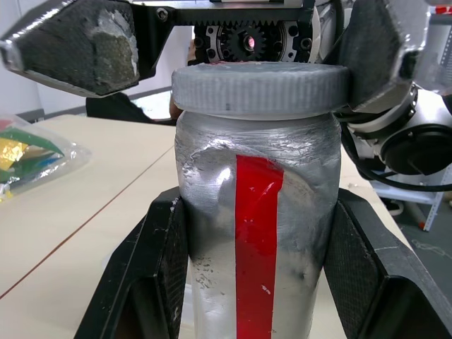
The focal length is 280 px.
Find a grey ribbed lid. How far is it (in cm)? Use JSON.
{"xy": [261, 88], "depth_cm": 6.0}
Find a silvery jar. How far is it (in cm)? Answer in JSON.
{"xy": [257, 233], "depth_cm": 7.3}
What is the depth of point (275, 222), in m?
0.07
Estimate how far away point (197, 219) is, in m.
0.08
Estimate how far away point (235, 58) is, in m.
0.14
